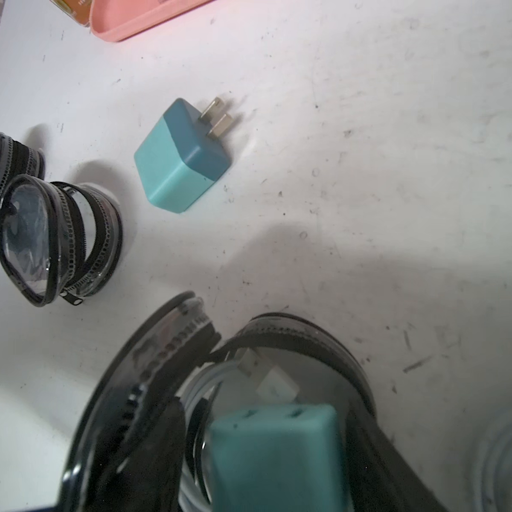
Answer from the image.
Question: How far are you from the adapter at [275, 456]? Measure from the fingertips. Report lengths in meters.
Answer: 0.014

